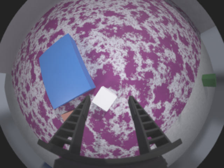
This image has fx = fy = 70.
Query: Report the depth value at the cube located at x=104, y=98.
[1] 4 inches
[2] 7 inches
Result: 2
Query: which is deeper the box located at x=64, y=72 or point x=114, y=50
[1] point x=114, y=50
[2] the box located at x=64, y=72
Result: 1
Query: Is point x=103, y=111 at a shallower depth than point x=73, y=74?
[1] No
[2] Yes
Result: 1
